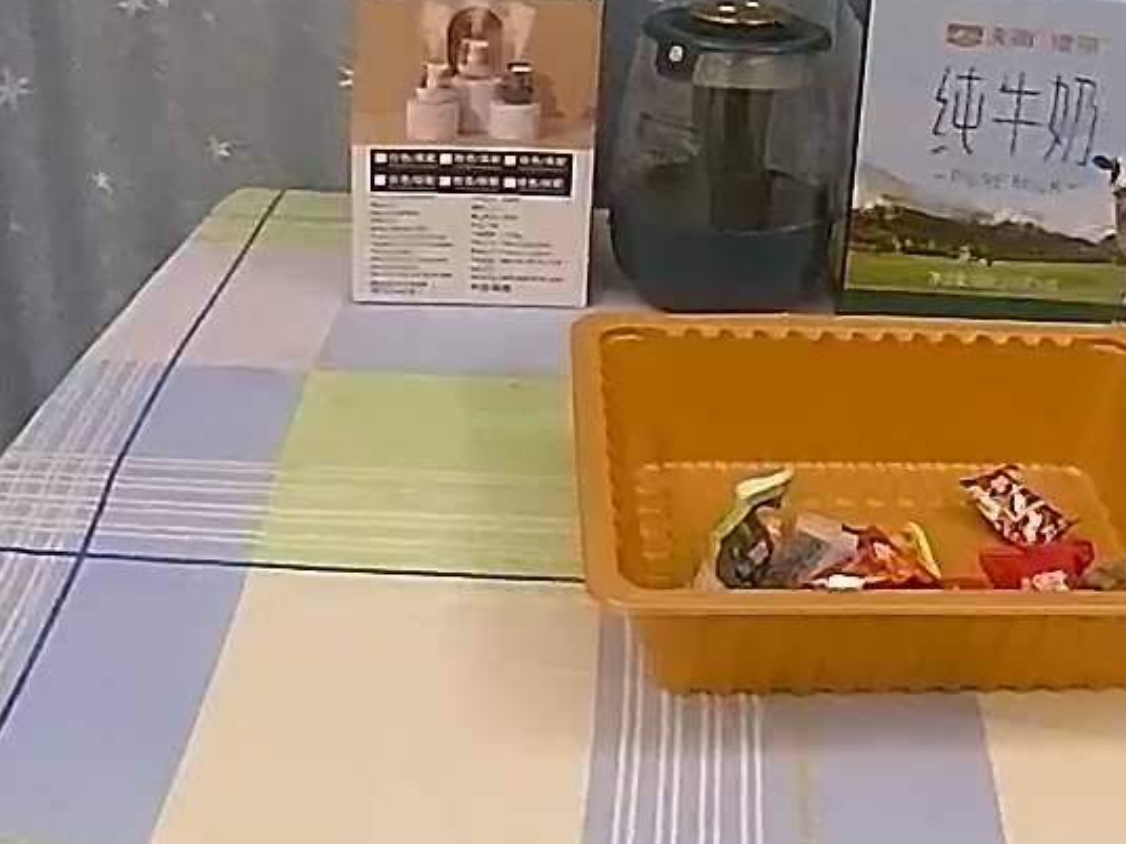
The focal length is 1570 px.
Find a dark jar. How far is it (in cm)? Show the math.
Location: (727, 158)
Edge pixels: (622, 155), (826, 158)
Size in the image = √((826 - 622)² + (158 - 155)²) = 204 px
True size ≈ 11.2 cm
Depth = focal length · true size / size in the image = 1570 · 11.2 / 204 = 86.2 cm
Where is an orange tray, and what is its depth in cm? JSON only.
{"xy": [891, 396], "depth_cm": 72.1}
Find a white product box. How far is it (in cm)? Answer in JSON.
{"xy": [474, 154], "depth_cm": 82.1}
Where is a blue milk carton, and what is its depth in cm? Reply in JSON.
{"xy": [1084, 169], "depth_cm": 83.8}
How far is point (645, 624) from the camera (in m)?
0.566
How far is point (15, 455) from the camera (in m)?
0.702
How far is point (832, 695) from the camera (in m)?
0.603
